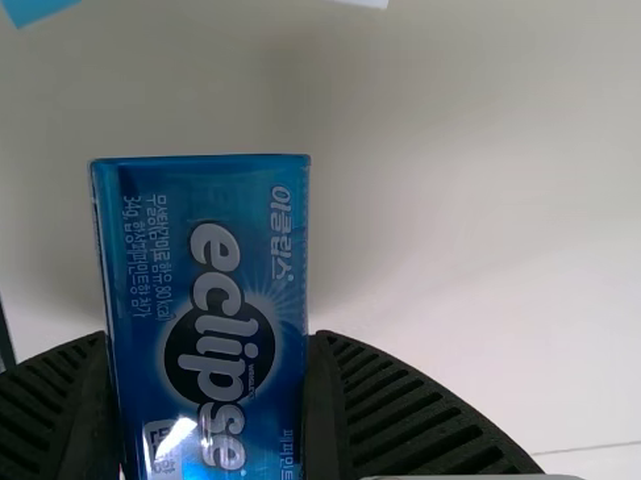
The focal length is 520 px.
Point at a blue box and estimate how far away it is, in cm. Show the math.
Position in the image: (202, 234)
Edge pixels: (111, 352), (306, 346)
Apparent span = √((306 - 111)² + (352 - 346)²) = 195 px
True span ≈ 3.6 cm
Distance = focal length × true span / apparent span = 520 × 3.6 / 195 = 9.6 cm
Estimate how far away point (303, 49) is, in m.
0.134
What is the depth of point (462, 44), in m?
0.137
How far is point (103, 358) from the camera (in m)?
0.106
